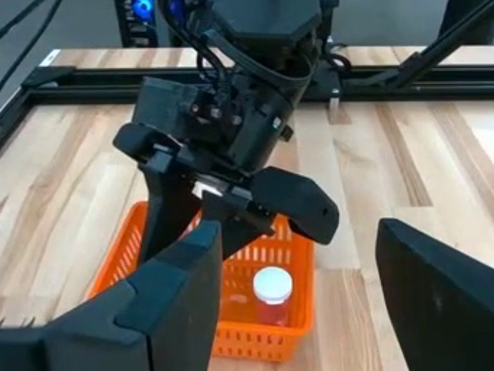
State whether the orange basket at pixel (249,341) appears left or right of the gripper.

left

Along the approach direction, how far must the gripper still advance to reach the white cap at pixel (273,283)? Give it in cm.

17.4

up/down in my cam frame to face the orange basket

down

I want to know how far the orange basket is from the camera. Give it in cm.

31.6

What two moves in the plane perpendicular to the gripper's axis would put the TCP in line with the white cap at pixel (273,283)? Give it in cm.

left: 0.3, down: 13.3

